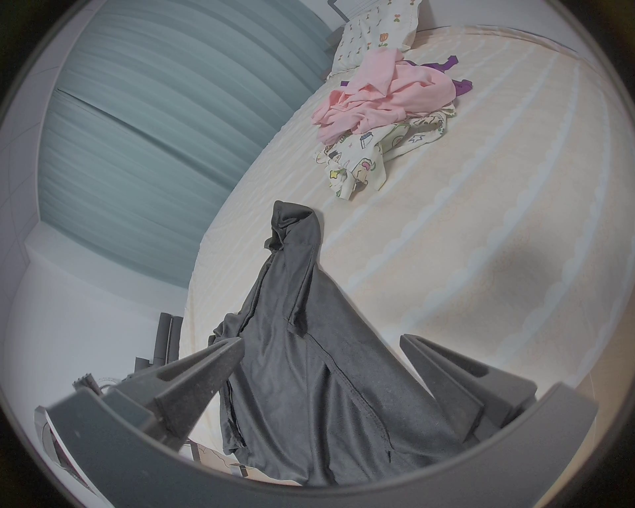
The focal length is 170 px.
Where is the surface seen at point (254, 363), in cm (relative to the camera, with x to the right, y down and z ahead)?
(-11.1, 19.7, 26.6)

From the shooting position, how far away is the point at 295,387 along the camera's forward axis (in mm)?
194

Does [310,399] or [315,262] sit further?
[315,262]

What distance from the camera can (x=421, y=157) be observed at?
0.20m

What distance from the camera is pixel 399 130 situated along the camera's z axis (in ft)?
0.69

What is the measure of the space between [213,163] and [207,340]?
4.662 ft

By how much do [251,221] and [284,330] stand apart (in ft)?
1.37

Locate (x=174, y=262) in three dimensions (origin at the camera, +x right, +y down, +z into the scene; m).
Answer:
(-1.832, 0.108, 1.812)

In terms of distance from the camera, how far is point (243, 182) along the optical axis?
0.98 m

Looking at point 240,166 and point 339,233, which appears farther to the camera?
point 240,166

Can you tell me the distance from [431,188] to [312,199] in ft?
0.73

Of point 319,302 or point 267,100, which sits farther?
point 267,100

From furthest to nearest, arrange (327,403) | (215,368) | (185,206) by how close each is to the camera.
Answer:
(185,206)
(327,403)
(215,368)

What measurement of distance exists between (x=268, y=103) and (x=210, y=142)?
565 mm

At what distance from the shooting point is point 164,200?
4.188ft

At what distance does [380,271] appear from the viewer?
0.19 m

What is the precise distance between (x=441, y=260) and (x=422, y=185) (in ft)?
0.34

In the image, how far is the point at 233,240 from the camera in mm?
611

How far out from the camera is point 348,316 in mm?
188

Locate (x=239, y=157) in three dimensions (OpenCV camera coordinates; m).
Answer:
(-0.662, -0.832, 1.280)

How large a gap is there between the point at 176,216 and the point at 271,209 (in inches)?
64.80

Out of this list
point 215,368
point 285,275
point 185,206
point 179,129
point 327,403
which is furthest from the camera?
point 185,206

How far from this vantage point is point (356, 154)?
0.721 feet
